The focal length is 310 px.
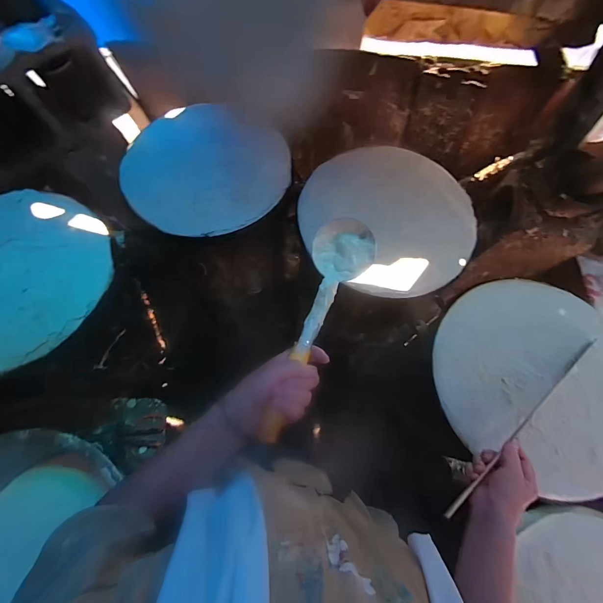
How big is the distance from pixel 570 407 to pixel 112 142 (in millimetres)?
1195

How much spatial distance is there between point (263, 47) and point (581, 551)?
121.3 cm

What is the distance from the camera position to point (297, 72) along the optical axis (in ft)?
2.701

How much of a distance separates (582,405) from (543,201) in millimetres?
431

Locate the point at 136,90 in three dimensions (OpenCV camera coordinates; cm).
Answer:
(-51.2, -65.4, 96.6)

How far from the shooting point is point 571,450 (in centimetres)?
51.7

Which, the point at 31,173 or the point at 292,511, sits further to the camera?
the point at 31,173

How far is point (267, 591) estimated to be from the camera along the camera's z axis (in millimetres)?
199

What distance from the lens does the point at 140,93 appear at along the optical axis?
97.5 cm

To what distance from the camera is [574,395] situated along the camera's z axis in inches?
21.06

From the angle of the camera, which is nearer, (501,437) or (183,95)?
(501,437)

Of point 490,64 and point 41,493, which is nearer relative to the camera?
point 490,64

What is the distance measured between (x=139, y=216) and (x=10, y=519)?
856 mm

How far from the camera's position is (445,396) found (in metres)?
0.547

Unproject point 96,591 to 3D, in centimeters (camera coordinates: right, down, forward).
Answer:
(-12.5, 17.7, 19.0)

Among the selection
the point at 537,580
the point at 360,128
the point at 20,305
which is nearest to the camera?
the point at 537,580

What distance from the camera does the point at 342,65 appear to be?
0.792 metres

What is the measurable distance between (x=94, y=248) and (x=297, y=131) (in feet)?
2.162

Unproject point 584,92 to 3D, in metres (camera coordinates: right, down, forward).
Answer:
(0.564, -0.416, 0.622)

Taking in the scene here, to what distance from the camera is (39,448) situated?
0.848 m

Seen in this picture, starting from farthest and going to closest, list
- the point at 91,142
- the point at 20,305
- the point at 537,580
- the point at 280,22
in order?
the point at 91,142
the point at 280,22
the point at 20,305
the point at 537,580

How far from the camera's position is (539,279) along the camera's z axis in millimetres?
888

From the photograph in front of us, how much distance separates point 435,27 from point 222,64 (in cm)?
53.0
